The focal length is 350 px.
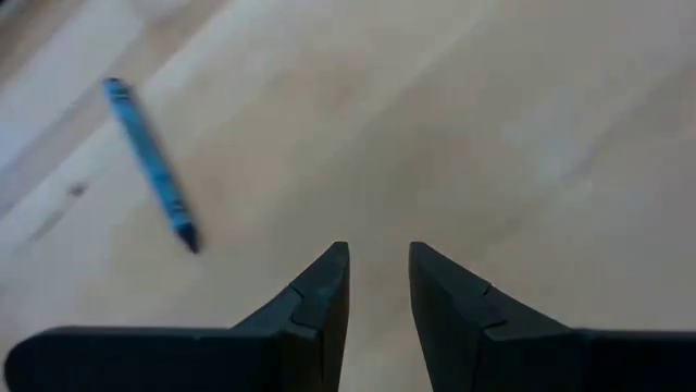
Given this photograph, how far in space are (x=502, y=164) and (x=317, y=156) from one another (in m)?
0.07

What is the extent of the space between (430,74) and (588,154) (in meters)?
0.07

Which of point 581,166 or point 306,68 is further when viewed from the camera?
point 306,68

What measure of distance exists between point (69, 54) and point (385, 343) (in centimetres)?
20.4

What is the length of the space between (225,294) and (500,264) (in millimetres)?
113

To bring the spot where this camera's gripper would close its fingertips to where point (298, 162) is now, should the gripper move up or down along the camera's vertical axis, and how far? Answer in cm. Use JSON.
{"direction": "up", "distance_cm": 3.4}

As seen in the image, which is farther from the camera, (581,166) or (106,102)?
(106,102)

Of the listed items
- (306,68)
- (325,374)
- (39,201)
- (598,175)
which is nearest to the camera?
(325,374)

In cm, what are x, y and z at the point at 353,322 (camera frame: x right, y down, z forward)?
(0.1, 5.0, 14.1)

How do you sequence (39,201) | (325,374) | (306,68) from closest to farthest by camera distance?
(325,374) → (306,68) → (39,201)

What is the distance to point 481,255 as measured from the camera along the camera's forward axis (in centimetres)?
13.4

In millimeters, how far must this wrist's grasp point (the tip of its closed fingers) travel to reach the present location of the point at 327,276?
34

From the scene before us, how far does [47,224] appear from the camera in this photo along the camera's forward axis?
170 mm

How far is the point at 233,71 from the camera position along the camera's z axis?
15.8 cm

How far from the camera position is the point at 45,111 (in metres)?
0.17

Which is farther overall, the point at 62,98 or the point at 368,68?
the point at 62,98

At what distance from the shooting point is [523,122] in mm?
134

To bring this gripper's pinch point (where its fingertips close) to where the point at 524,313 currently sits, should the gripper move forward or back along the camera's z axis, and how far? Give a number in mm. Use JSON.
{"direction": "back", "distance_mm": 46}

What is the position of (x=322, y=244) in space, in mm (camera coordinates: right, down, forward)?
(-11, 19, 145)

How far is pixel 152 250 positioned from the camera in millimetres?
159

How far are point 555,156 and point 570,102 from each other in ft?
0.07

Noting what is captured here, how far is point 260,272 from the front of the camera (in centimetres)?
14.9

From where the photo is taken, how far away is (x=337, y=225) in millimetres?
144

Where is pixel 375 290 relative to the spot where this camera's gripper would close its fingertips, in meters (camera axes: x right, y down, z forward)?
(0.000, 0.017, 0.031)

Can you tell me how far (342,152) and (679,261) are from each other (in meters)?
0.13

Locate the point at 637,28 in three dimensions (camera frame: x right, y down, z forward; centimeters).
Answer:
(10.7, -6.3, 12.9)

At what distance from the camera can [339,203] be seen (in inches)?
5.71
